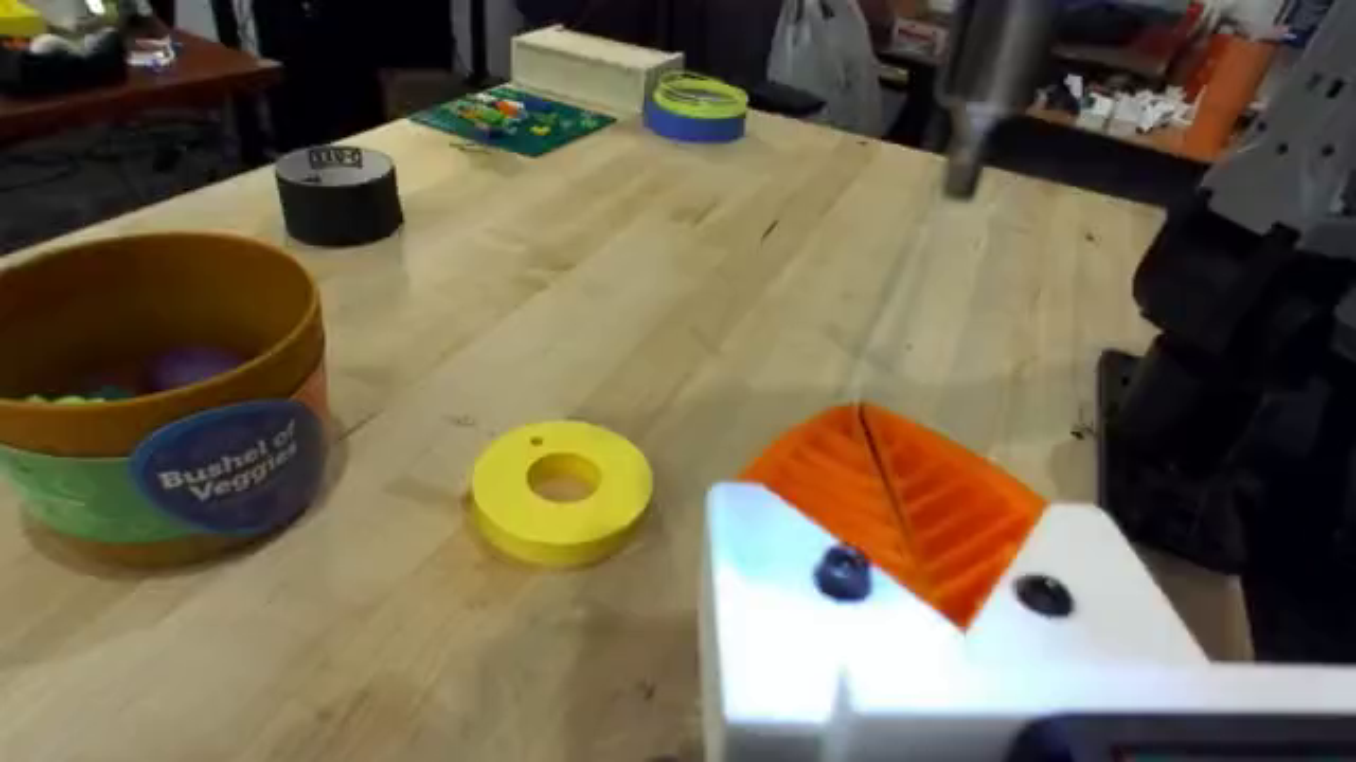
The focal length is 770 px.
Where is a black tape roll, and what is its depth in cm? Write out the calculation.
Location: (337, 195)
Edge pixels: (281, 204), (396, 186)
Size in the image = sqrt((396 - 281)^2 + (204 - 186)^2) = 116 px
Actual size ≈ 8.3 cm
Depth = focal length * actual size / size in the image = 770 * 8.3 / 116 = 55.1 cm
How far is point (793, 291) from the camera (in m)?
0.606
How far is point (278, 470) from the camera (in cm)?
33.4
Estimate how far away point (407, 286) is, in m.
0.551
